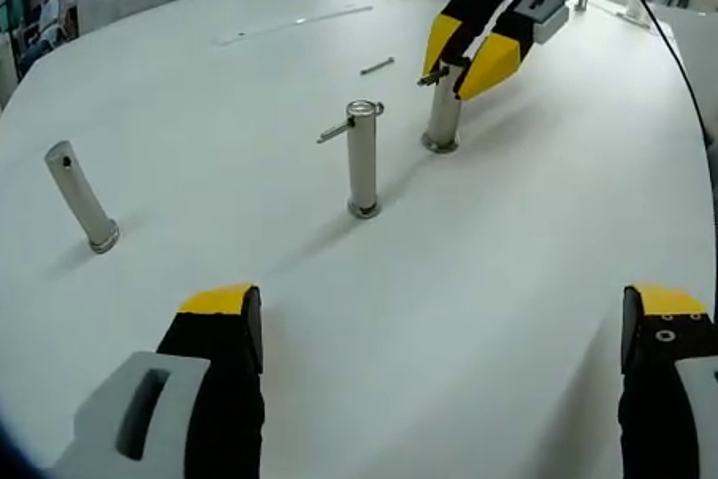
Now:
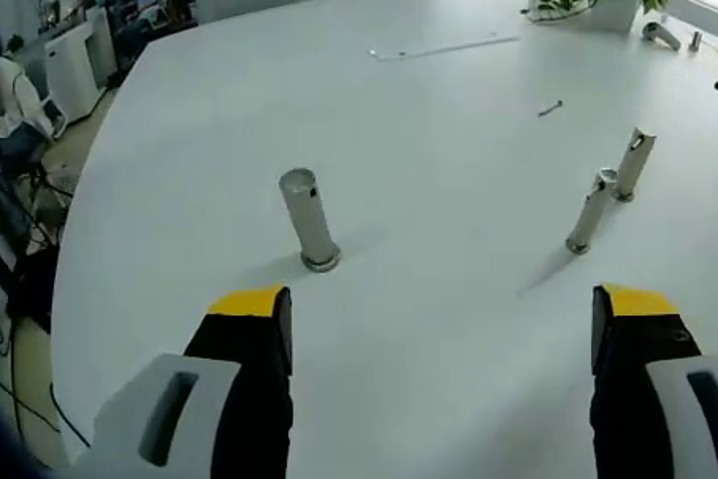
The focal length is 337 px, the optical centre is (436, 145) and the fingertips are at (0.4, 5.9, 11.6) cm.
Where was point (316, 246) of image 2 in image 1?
[91, 223]
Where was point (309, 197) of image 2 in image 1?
[65, 166]
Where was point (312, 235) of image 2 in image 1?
[84, 210]
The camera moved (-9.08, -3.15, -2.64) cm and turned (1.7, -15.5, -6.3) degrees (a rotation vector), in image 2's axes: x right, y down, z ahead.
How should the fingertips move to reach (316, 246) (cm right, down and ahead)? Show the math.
In image 1: (91, 223)
Lens distortion: too large to triangulate
Depth by eye ~ 17.9 cm
Right of the camera ~ -6.9 cm
Down from the camera ~ 5.8 cm
Offset = (right, down, depth) - fingertips = (-6.9, 5.8, 17.9) - (0.4, 5.9, 11.6) = (-7.3, -0.1, 6.3) cm
Between the fingers? no
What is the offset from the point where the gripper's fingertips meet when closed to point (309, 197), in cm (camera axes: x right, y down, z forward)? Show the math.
In image 1: (65, 166)
Lens distortion: too large to triangulate
Depth by eye ~ 16.1 cm
Right of the camera ~ -6.4 cm
Down from the camera ~ 2.7 cm
Offset = (right, down, depth) - fingertips = (-6.4, 2.7, 16.1) - (0.4, 5.9, 11.6) = (-6.8, -3.2, 4.5) cm
Between the fingers? no
